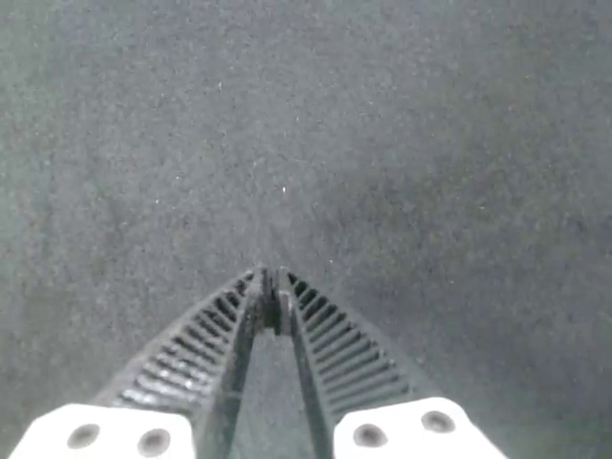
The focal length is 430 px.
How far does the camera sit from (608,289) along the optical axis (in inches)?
5.63

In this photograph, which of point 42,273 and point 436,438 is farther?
point 42,273

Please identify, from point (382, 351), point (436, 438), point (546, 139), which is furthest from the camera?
point (546, 139)

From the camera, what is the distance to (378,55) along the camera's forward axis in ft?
0.525

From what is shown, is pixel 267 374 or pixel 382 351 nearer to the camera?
pixel 382 351

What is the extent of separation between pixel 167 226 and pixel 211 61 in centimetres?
6.5

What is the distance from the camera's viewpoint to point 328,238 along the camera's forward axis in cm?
15.6

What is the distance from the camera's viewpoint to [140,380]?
0.086m

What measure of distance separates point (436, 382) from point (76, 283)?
13.6cm

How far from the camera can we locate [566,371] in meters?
0.142

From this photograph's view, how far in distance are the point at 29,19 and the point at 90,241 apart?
9.8 centimetres

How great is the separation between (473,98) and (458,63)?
0.014 m

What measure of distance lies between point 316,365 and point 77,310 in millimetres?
115

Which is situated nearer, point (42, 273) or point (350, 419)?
point (350, 419)

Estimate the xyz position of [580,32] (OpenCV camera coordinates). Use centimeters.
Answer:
(9.8, -6.7, 15.2)

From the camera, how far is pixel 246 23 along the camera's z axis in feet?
0.550

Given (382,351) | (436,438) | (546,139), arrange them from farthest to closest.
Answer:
(546,139) > (382,351) > (436,438)

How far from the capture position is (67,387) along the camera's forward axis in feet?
0.535

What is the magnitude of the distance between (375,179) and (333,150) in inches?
0.73

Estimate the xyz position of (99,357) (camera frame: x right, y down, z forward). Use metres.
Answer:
(-0.075, 0.050, 0.162)

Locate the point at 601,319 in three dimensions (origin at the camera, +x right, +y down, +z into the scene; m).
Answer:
(0.099, 0.032, 0.142)

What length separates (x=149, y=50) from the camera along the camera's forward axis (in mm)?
172

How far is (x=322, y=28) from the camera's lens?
6.44 inches
